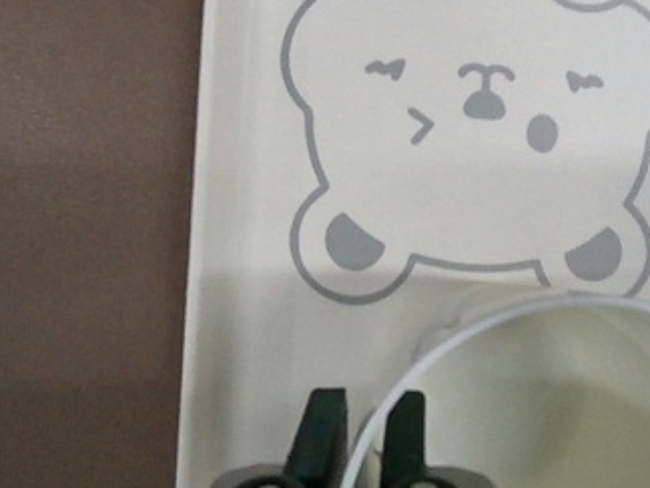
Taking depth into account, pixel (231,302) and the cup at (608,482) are 4.0 inches apart.
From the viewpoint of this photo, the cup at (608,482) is 7.4 inches away.
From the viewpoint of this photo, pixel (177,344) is 8.1 inches away.
